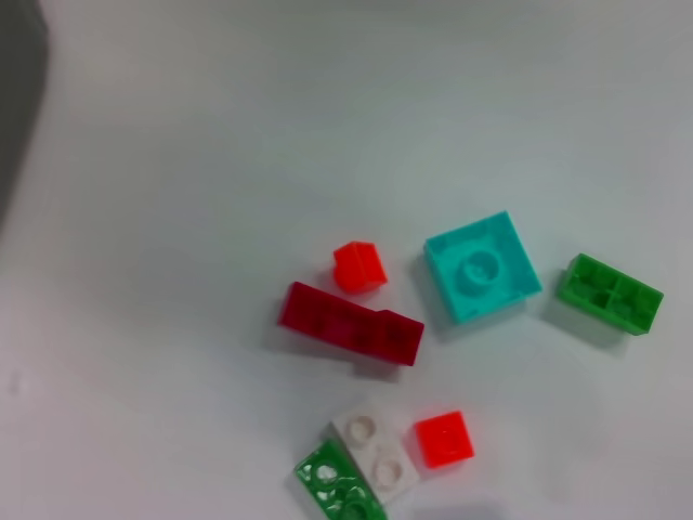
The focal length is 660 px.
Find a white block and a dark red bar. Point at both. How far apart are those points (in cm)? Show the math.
White block: pixel (379, 454), depth: about 21.6 cm
Dark red bar: pixel (383, 335), depth: about 22.6 cm
Difference in the image plane: about 3.8 cm
Depth difference = 22.6 - 21.6 = 1.0 cm
Straight-line distance = sqrt(difference in the image plane^2 + depth difference^2) = sqrt(3.8^2 + 1.0^2) = 3.9 cm
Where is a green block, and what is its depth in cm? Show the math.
Pixel: (592, 286)
Opposite edges: (566, 273), (654, 317)
Apparent size = sqrt((654 - 566)^2 + (317 - 273)^2) = 98 px
Real size: about 3.3 cm
Distance = focal length * real size / apparent size = 660 * 3.3 / 98 = 22.2 cm
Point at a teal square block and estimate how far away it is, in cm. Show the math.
Pixel: (480, 264)
Opposite edges: (438, 285), (523, 250)
Apparent size = sqrt((523 - 438)^2 + (285 - 250)^2) = 92 px
Real size: about 3.3 cm
Distance = focal length * real size / apparent size = 660 * 3.3 / 92 = 23.7 cm
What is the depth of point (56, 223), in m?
0.243
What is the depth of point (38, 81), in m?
0.246
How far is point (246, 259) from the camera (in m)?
0.241
